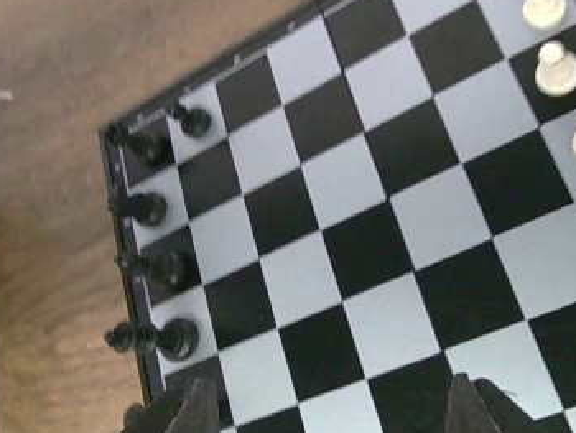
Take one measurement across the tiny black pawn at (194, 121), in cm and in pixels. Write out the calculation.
Real size ≈ 2.1 cm
Edge pixels: (176, 102), (206, 133)
Apparent size = √((206 − 176)² + (133 − 102)²) = 43 px
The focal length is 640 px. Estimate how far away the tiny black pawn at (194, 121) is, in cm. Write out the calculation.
Distance from the camera = focal length × real size ÷ apparent size = 640 × 2.1 ÷ 43 = 31.3 cm
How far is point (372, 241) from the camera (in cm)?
25.7
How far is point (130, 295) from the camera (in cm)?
31.0
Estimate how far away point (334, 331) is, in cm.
25.6
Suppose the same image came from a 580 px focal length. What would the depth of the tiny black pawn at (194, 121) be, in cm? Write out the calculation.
Distance from the camera = focal length × real size ÷ apparent size = 580 × 2.1 ÷ 43 = 28.3 cm
